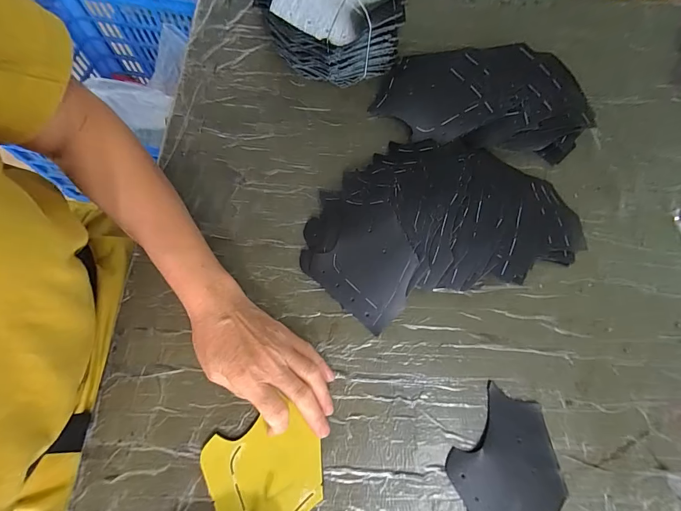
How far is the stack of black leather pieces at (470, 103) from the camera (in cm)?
42.0
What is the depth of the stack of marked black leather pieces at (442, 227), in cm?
37.2
